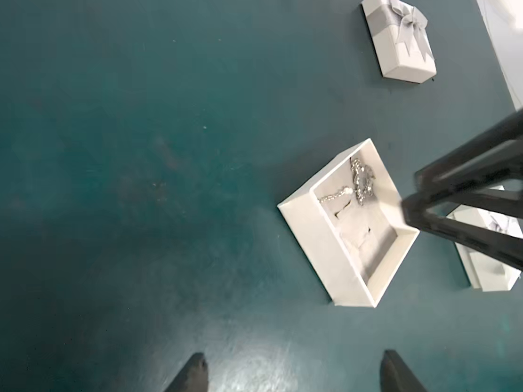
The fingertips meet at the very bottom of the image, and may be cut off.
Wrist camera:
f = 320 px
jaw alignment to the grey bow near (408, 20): right by 11 cm; up by 9 cm
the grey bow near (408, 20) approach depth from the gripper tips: 29 cm
